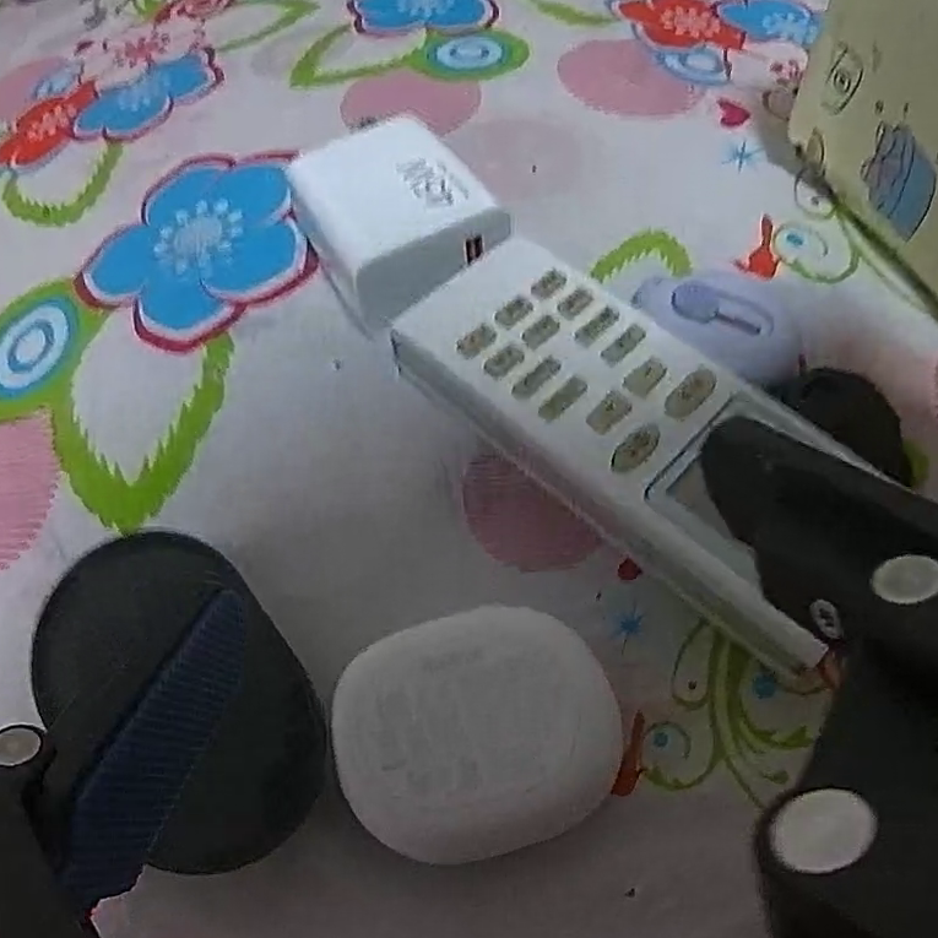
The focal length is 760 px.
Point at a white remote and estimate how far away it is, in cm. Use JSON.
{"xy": [562, 374], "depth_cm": 16.4}
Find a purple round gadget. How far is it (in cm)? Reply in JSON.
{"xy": [725, 313], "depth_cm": 18.9}
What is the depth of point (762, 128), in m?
0.260
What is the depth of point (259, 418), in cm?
18.1
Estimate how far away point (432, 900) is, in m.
0.115
